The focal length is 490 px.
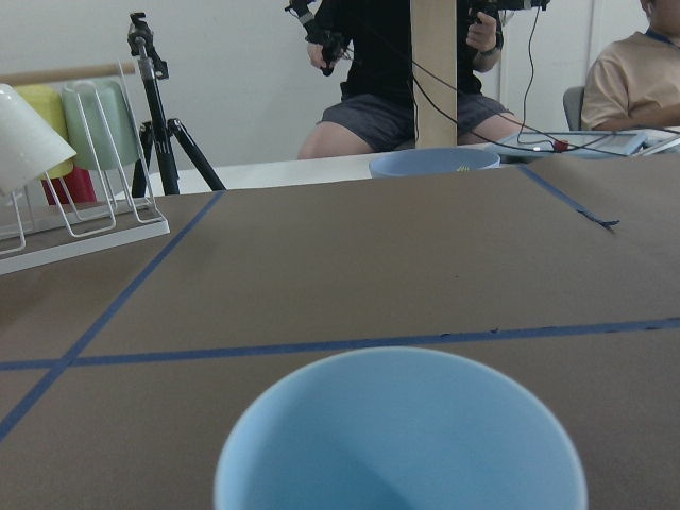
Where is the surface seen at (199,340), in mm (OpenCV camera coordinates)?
(-98, 57, 343)

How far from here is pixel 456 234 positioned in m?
0.48

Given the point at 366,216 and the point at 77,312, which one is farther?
the point at 366,216

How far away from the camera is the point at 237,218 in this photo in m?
0.58

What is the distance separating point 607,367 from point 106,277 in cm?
41.3

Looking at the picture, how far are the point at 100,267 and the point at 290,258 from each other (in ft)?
0.62

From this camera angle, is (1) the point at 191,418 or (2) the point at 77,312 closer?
(1) the point at 191,418

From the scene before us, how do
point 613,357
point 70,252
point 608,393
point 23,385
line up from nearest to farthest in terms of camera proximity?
point 608,393 < point 613,357 < point 23,385 < point 70,252

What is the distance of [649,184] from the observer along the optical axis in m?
0.56

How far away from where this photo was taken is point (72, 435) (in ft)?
0.89

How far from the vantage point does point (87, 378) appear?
1.028 ft

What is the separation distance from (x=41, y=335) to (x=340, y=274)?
23.4cm

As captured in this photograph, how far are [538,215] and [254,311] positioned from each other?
31.2cm

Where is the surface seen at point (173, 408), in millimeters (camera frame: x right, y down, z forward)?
(-95, 86, 282)

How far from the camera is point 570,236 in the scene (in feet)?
1.48

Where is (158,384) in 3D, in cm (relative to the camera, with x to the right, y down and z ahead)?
(-11.1, 7.7, 30.2)

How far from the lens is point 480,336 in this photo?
31.8cm

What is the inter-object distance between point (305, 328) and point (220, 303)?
0.09 m

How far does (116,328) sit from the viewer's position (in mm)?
368

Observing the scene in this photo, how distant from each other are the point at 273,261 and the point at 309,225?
0.304 feet

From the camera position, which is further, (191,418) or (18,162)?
(18,162)

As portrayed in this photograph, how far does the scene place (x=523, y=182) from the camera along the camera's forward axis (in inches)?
23.63

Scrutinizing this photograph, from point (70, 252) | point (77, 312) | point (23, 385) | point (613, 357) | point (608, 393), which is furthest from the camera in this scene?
point (70, 252)
